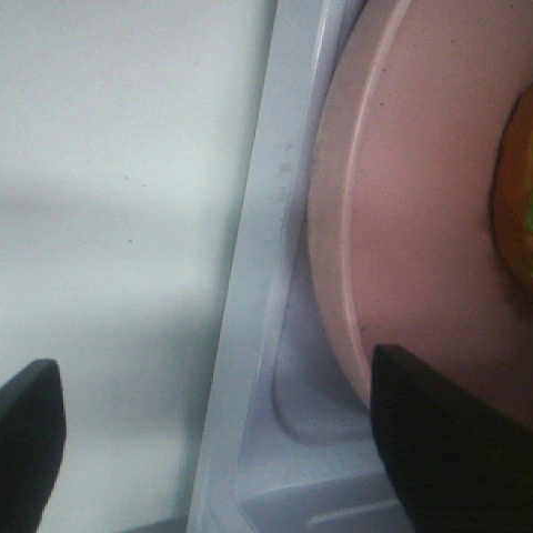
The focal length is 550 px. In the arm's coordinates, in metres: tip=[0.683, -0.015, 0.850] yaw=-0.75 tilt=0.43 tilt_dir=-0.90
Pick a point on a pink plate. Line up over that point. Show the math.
Pink plate: pixel (412, 221)
Spot straight below the gripper: (93, 226)
Error right in the image ≈ 0.097 m
Error up in the image ≈ 0.008 m
Image right, in the arm's axes = (cos(yaw), sin(yaw)) = (cos(-0.75), sin(-0.75)) = (0.732, -0.682)
Image up, in the arm's axes = (-sin(yaw), cos(yaw)) = (0.682, 0.732)
Move = error right * image right + error up * image up = 0.097 * (0.732, -0.682) + 0.008 * (0.682, 0.732) = (0.076, -0.060) m
New position = tip + move = (0.683, -0.015) + (0.076, -0.060) = (0.759, -0.075) m
Length of the move = sqrt(0.076^2 + (-0.060)^2) = 0.097 m
Lined up before the move (within 0.02 m)? 0.097 >= 0.02, so no
